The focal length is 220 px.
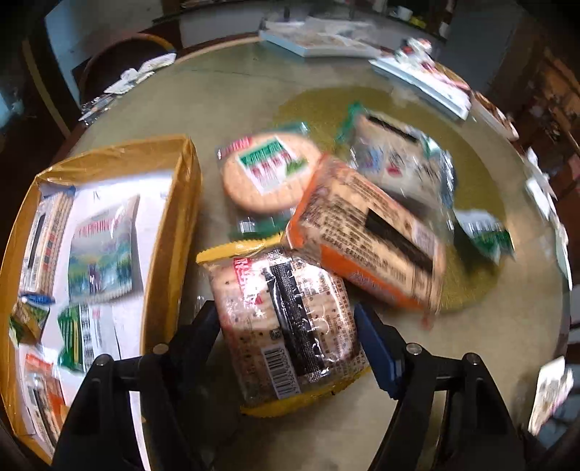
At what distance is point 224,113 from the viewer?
248 mm

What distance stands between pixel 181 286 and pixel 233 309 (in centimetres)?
4.1

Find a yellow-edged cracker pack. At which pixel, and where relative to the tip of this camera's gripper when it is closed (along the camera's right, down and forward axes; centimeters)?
(286, 326), offset (0.0, 0.4, -2.8)

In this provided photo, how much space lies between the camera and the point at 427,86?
30.4 cm

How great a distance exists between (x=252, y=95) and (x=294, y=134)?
17.0 cm

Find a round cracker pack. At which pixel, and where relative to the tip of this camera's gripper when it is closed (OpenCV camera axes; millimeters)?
(268, 174), offset (-12, -83, 17)

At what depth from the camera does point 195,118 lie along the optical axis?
24.4cm

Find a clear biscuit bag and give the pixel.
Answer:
[399,159]

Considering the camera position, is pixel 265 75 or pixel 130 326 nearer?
pixel 130 326

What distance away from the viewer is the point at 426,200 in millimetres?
133

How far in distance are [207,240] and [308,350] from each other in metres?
0.123

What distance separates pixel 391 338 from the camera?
80mm

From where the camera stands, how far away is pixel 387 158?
0.138 metres

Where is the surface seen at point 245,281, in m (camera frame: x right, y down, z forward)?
(-0.021, 0.018, 0.110)

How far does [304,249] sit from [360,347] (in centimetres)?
5.9

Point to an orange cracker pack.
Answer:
(370,239)

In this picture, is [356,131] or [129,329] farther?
[356,131]

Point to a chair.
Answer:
(123, 54)

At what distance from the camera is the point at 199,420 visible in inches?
4.74

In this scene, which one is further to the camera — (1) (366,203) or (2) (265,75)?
(2) (265,75)

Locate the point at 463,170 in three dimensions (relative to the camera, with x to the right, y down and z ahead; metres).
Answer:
(0.235, -0.098, 0.216)

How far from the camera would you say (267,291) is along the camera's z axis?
0.108 m

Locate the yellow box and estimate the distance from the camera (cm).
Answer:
[189, 203], 13.3 cm
